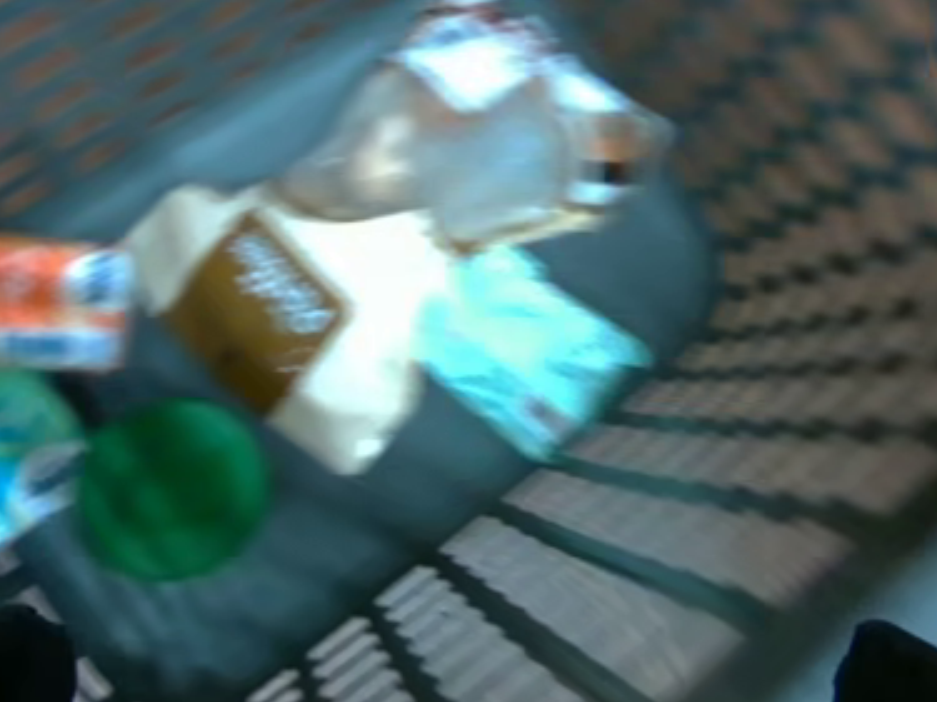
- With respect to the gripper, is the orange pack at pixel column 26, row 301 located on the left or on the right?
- left
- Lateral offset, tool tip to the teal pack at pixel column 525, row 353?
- 1.4 inches to the right
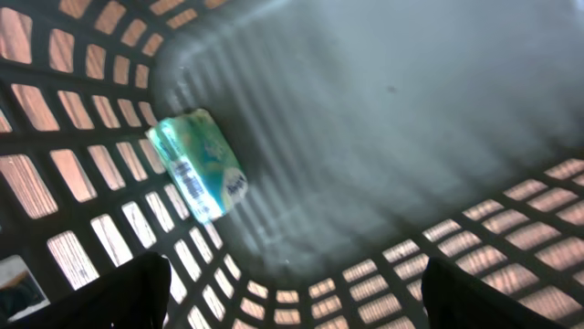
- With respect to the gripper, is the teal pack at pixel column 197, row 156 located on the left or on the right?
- left
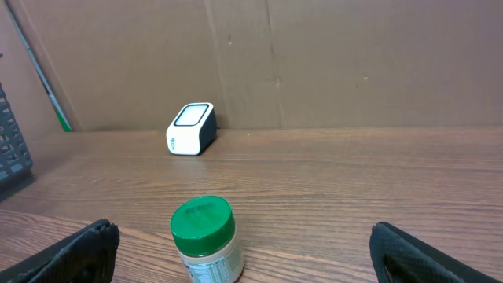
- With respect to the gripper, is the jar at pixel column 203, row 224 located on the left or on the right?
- left
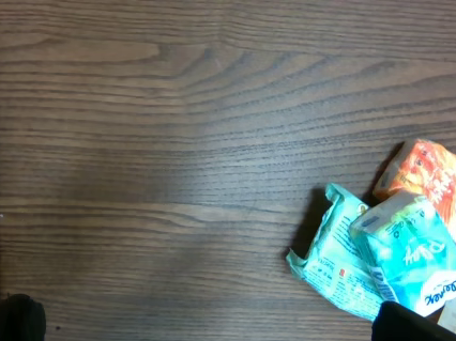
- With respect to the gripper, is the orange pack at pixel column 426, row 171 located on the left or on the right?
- right
